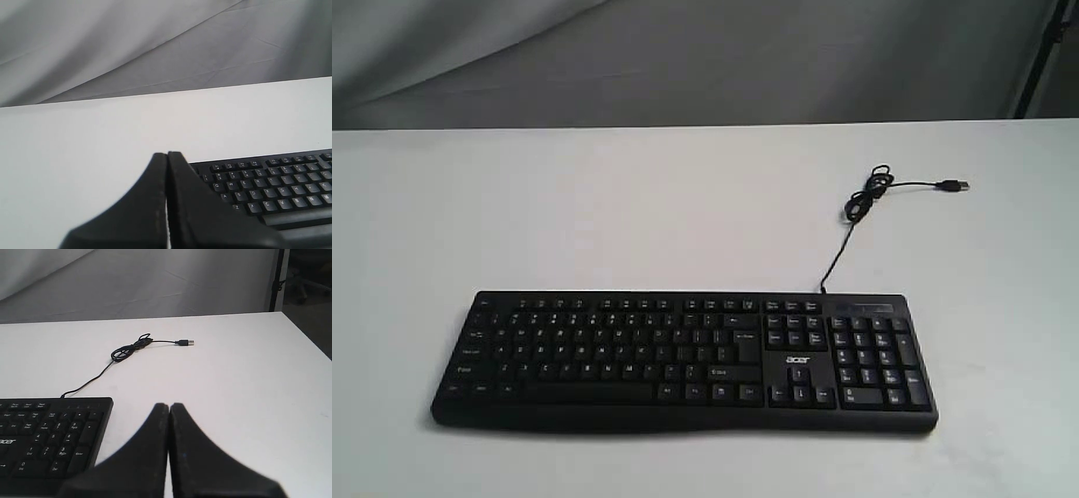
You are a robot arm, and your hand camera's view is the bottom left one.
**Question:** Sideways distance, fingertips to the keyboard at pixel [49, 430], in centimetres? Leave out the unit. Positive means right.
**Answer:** -14.7

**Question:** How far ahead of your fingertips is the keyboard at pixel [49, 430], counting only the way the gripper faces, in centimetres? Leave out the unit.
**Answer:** 17.9

